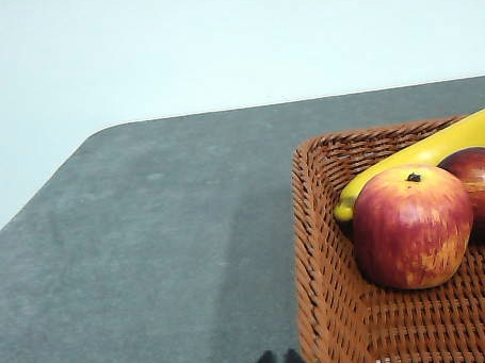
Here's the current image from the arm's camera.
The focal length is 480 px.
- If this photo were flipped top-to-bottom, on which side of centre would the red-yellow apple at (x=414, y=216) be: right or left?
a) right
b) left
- a) right
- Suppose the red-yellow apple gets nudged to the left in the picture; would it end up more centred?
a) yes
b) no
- a) yes
